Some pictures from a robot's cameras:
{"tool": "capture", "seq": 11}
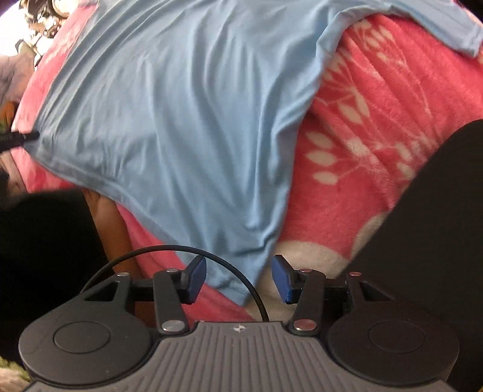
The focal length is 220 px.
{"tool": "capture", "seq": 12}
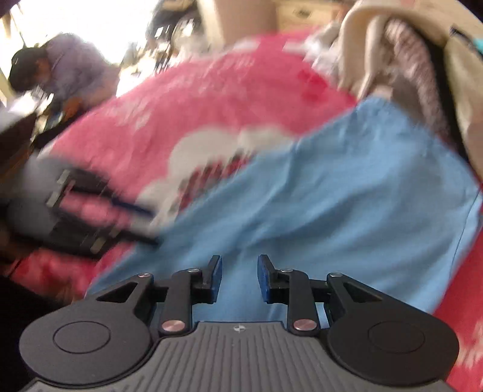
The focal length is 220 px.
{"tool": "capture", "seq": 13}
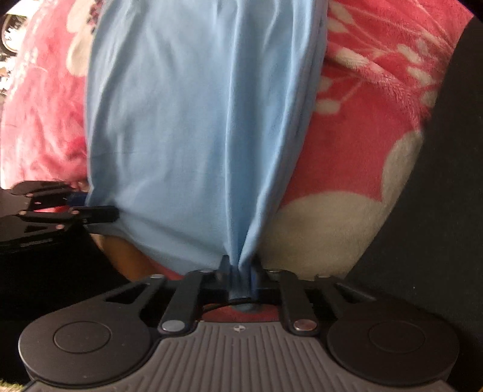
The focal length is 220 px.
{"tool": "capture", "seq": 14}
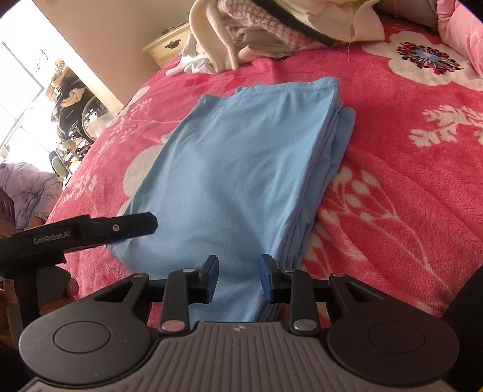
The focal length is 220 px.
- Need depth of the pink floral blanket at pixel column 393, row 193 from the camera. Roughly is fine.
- ~149 millimeters
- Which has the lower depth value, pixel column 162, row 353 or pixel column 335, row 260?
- Pixel column 162, row 353
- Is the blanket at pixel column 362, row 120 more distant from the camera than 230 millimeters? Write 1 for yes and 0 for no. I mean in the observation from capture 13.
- 0
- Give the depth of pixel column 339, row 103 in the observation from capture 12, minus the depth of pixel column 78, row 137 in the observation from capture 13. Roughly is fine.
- 106 millimeters
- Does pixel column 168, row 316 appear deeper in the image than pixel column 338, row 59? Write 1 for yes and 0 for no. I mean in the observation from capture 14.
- 0
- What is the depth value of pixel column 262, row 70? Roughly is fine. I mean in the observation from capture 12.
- ~378 millimeters
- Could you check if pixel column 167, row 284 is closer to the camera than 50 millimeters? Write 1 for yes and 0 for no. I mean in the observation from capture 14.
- 0
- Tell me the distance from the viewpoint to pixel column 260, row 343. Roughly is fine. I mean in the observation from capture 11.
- ~51 millimeters
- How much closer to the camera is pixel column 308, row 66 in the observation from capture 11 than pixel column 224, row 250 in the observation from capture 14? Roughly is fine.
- 41 millimeters
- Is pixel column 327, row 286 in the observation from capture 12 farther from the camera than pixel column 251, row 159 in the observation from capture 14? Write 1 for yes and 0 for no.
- 0
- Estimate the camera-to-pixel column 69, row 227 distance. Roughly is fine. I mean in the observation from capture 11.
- ~178 millimeters
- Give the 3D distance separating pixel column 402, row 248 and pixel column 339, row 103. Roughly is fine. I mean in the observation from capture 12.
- ~247 millimeters
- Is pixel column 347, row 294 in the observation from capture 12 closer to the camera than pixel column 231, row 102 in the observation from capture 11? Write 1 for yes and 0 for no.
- 1
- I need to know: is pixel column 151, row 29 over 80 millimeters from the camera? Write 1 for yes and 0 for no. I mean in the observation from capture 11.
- 1
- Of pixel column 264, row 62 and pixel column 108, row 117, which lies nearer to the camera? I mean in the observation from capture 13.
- Pixel column 264, row 62
